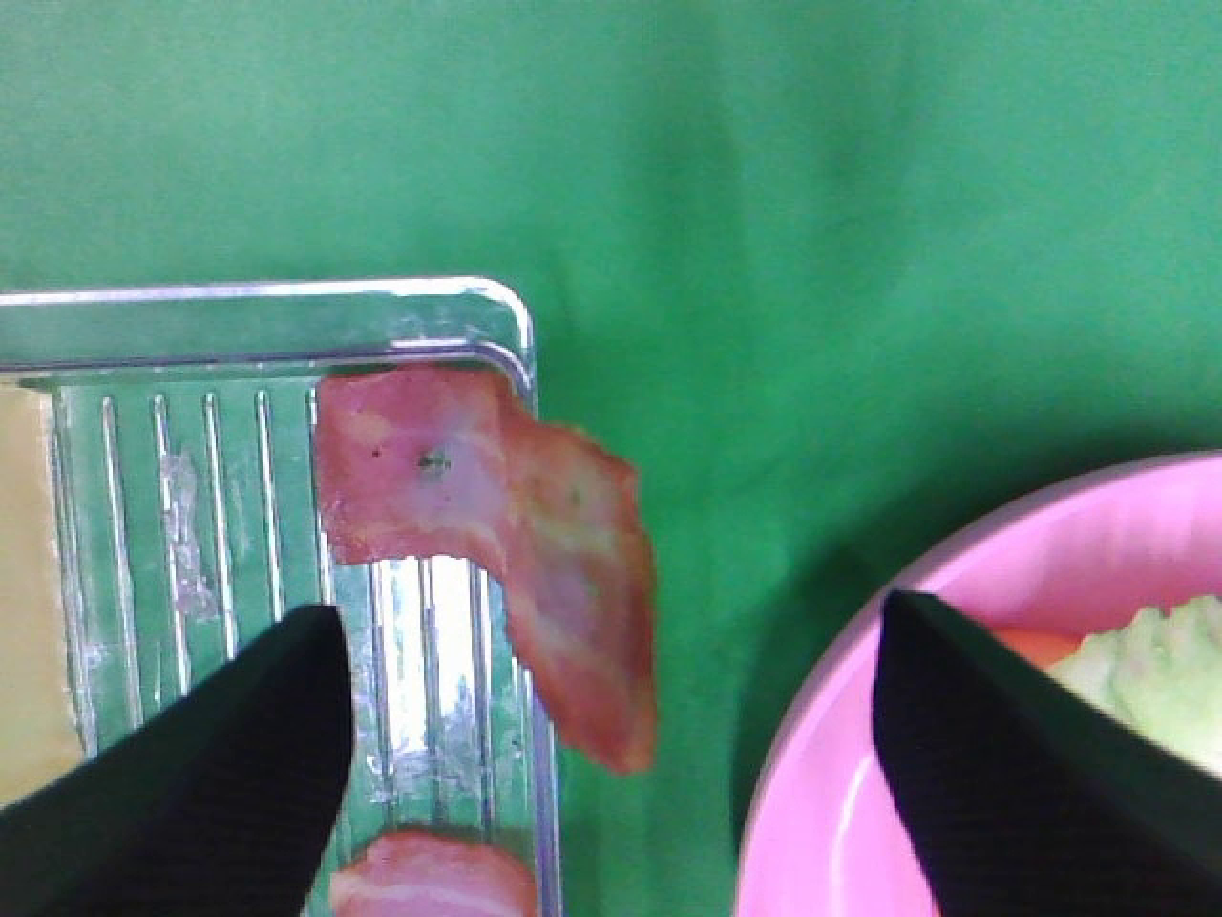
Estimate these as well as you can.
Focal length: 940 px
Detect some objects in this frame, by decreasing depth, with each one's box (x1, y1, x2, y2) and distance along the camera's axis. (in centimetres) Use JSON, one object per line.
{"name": "pink bowl", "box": [735, 453, 1222, 917], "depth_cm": 21.6}
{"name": "clear plastic tray", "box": [0, 277, 563, 917], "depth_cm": 20.8}
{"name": "green lettuce", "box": [1048, 596, 1222, 778], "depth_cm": 19.0}

